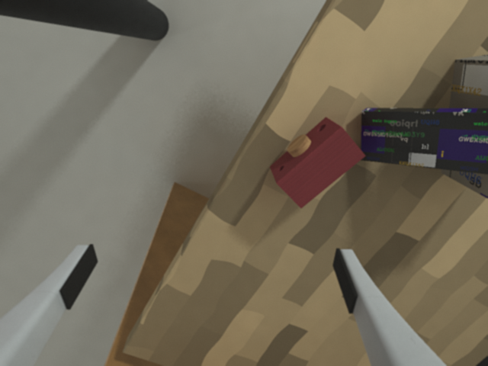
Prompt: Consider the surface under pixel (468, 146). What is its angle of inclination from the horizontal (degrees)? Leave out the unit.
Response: 43

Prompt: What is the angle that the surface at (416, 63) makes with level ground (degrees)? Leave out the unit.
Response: 0

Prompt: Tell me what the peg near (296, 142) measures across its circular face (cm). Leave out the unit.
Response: 2.4

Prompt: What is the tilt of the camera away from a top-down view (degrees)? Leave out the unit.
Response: 23

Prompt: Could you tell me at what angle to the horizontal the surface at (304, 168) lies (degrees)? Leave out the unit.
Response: 0

